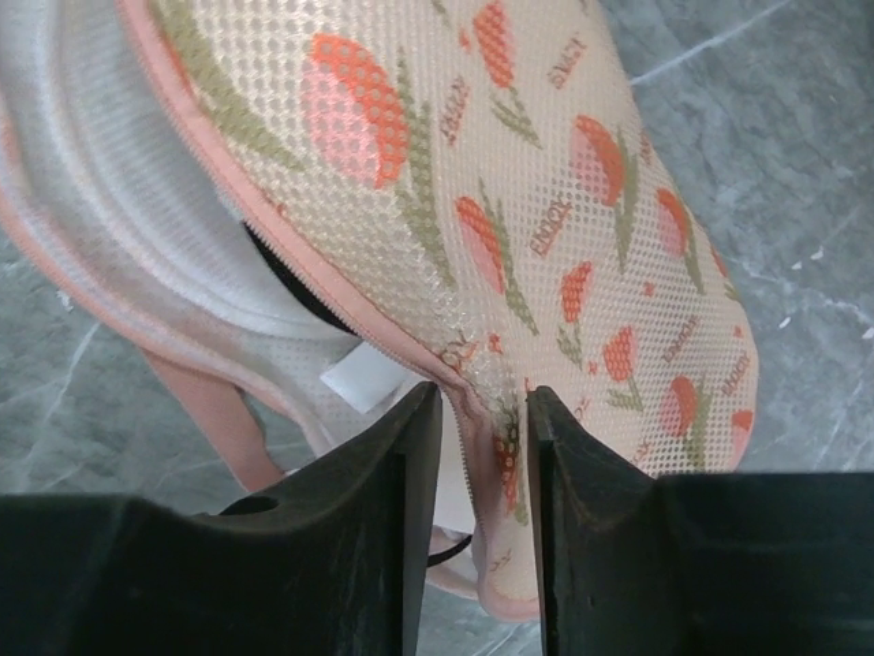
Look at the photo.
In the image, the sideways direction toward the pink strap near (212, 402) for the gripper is left.
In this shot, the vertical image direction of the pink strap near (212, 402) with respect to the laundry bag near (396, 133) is down.
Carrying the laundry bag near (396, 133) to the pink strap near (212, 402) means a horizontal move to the left in the frame.
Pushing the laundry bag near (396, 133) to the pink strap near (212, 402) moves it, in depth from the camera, farther
